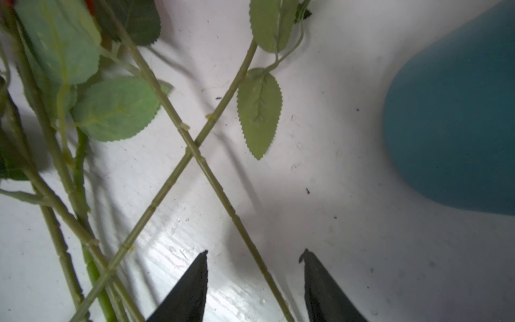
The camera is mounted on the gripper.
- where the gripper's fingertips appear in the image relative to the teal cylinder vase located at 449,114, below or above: below
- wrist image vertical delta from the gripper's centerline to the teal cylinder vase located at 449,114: up: 6.8 centimeters
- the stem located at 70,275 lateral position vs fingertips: left: 9.8 centimeters
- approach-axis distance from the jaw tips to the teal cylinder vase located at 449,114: 1.5 centimeters
